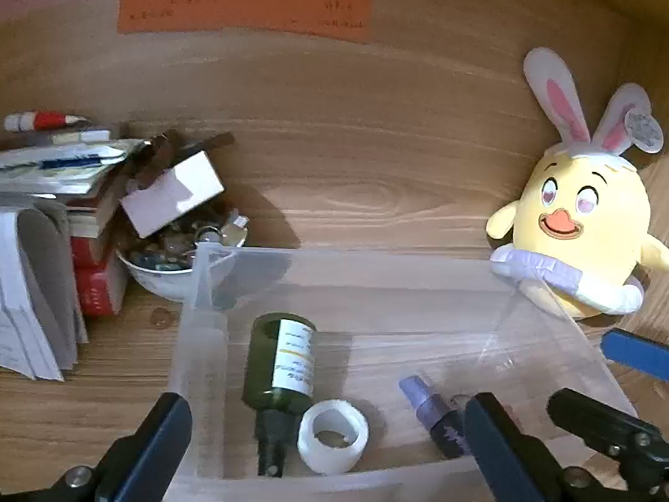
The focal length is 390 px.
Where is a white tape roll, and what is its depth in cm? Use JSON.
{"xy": [336, 416], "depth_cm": 21.2}
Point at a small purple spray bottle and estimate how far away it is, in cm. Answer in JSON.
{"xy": [430, 408], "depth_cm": 22.8}
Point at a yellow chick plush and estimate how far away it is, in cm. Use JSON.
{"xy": [577, 221], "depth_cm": 29.4}
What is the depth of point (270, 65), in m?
0.274
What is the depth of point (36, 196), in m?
0.165
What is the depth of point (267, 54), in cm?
26.8
